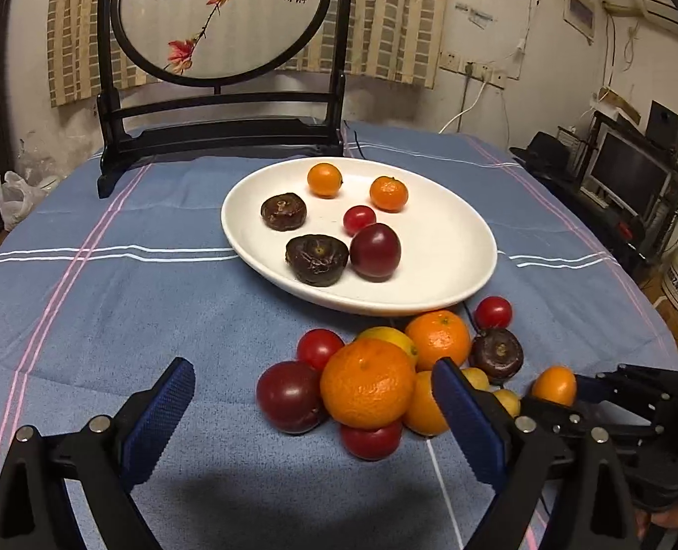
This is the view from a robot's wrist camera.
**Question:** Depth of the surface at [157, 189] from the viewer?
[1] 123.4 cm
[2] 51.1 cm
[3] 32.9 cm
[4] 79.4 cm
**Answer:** [3]

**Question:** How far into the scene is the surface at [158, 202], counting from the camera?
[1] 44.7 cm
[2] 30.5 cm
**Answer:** [2]

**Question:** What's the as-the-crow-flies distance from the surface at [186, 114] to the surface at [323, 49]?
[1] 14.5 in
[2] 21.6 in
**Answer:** [2]

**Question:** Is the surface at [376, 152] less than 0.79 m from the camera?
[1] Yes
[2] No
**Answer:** [1]

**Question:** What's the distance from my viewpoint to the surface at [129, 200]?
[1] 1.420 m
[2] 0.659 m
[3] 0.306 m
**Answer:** [3]

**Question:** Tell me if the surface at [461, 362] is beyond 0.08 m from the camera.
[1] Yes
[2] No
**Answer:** [1]

